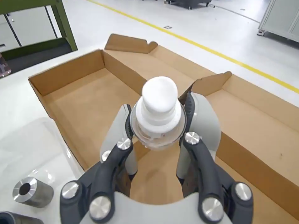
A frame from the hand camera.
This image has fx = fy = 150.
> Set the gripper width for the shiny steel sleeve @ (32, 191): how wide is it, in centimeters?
4.0 cm
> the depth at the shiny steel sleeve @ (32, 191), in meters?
0.215 m
